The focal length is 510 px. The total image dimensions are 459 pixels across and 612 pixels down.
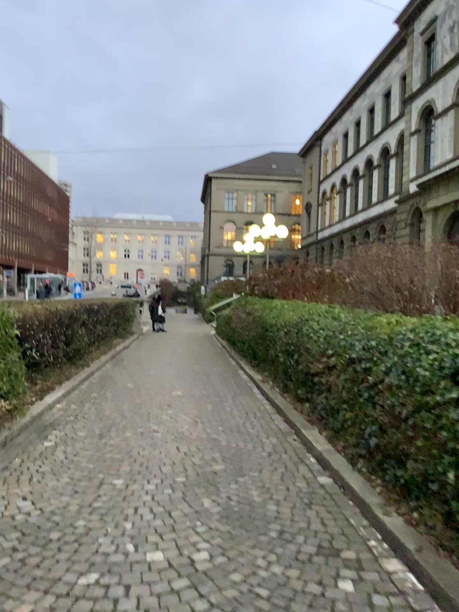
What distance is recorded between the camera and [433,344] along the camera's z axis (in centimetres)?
376

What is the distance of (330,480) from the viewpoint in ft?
13.1

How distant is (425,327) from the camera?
4211 mm

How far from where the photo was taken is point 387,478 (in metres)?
3.57

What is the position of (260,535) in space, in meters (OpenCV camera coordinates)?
(0.19, 1.43, 3.06)

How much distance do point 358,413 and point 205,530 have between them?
72.5 inches

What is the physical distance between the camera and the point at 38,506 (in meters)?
3.45

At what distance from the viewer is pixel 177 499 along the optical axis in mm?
3561

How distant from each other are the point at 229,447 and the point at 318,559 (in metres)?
2.05

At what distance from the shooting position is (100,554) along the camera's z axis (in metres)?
2.81

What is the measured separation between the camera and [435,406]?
3268 millimetres

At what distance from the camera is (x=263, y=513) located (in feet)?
11.0

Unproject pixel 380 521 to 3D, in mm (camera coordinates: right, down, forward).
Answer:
(950, 1391, 3174)

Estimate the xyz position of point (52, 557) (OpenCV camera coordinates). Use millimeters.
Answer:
(-970, 1420, 2789)

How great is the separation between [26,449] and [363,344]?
129 inches
